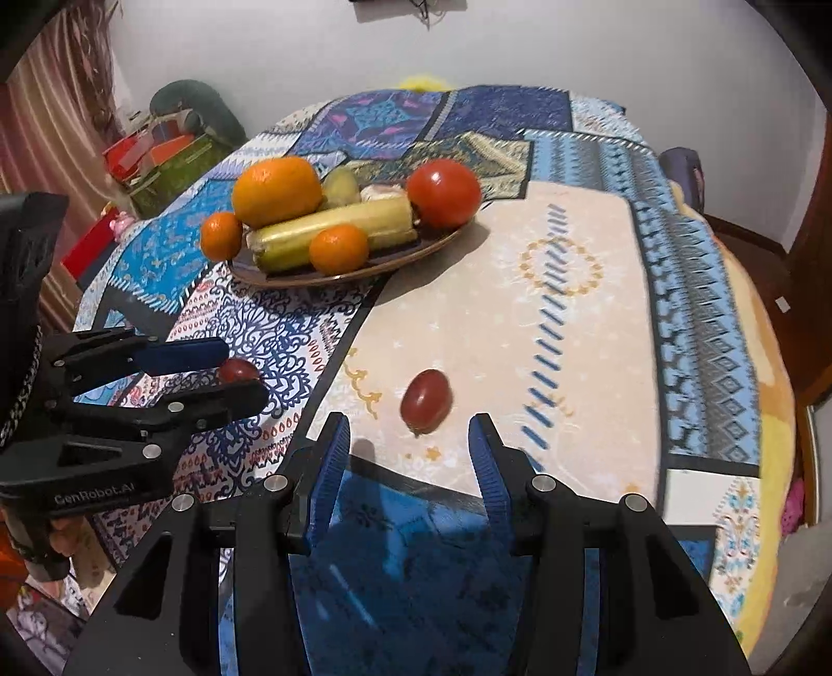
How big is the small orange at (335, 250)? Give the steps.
Physical size ≈ 3.4 cm
Opposite edges: (309, 256), (368, 243)
Size in the image = √((368 − 309)² + (256 − 243)²) = 60 px
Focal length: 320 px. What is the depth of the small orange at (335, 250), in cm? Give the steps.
Depth = focal length × physical size ÷ size in the image = 320 × 3.4 ÷ 60 = 18.1 cm
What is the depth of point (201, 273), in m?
0.241
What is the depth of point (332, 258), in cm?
16.6
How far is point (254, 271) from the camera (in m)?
0.204
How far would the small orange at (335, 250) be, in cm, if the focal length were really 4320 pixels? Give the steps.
Depth = focal length × physical size ÷ size in the image = 4320 × 3.4 ÷ 60 = 244.8 cm
